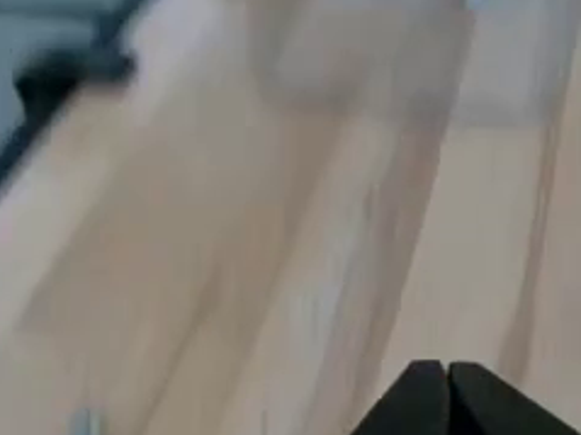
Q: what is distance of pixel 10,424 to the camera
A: Roughly 27.4 cm
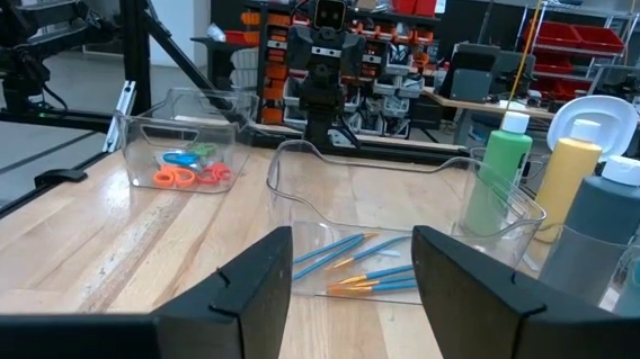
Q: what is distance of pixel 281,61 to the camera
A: Roughly 262.7 cm
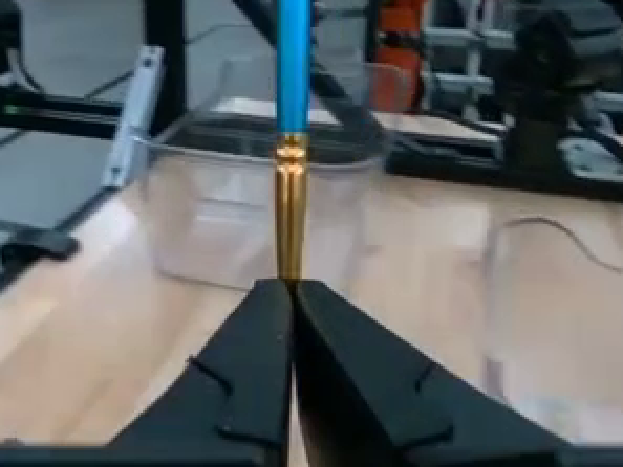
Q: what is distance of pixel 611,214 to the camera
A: Roughly 61.8 cm
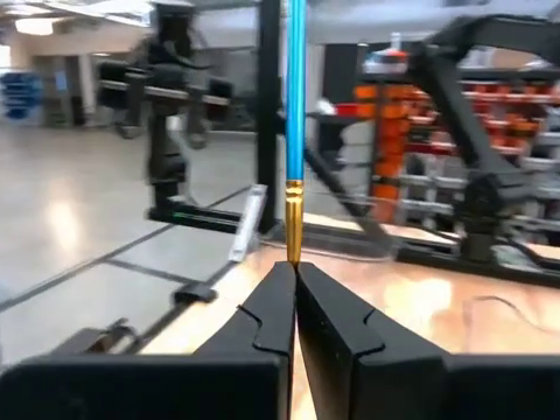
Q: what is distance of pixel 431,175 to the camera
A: Roughly 226.3 cm
